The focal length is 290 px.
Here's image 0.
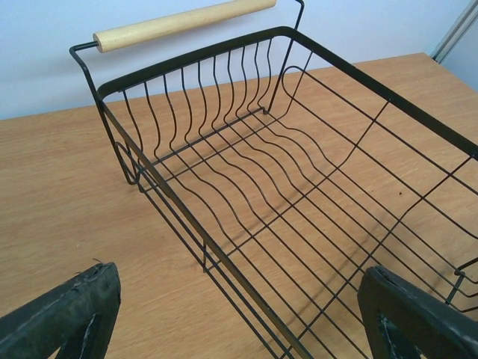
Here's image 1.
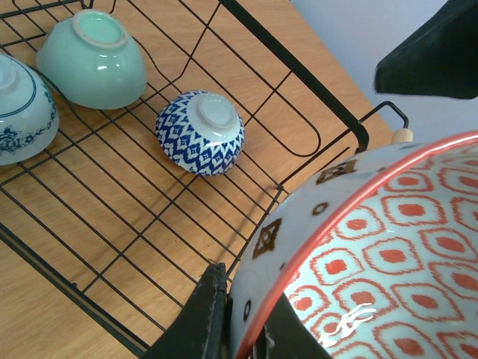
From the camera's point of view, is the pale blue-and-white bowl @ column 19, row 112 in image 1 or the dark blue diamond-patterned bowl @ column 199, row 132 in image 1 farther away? dark blue diamond-patterned bowl
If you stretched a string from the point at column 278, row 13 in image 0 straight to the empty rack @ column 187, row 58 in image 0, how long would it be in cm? 24.5
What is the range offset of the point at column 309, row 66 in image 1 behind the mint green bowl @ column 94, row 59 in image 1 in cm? 36.9
